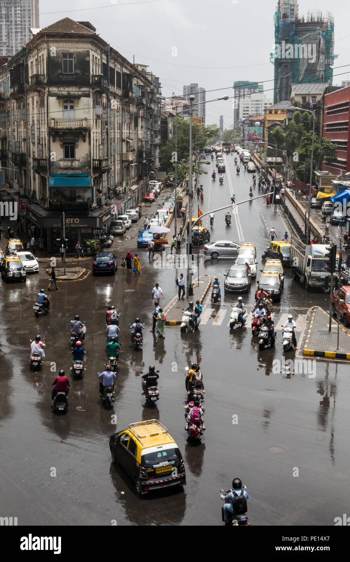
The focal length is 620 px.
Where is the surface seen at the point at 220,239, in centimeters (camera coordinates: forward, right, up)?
(5650, 411, 371)

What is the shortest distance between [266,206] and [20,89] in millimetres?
33538

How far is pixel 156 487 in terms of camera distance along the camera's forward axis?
568 inches

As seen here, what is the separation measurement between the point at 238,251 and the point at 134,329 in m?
23.0

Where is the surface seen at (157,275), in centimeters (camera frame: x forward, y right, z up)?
(4306, -121, 40)

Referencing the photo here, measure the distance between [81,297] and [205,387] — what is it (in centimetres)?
1589

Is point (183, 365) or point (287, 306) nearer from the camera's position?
point (183, 365)

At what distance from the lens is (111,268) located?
42469mm

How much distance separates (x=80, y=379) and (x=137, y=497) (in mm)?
8764

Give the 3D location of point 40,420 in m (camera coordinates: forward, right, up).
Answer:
(18.77, -4.05, -4.18)

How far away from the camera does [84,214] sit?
170 feet

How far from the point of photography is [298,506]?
547 inches

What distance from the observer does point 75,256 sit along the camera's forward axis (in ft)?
166

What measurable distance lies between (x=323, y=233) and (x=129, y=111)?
34783 millimetres

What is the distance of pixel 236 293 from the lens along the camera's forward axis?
122ft

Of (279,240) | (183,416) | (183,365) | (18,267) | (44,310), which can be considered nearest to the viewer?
(183,416)

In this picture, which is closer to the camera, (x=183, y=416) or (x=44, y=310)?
(x=183, y=416)

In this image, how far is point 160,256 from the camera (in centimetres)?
5112

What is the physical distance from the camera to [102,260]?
42500 mm

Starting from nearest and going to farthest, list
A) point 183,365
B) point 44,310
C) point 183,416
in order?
1. point 183,416
2. point 183,365
3. point 44,310

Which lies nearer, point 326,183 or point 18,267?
point 18,267

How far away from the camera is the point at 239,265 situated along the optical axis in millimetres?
39219

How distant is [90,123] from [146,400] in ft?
119
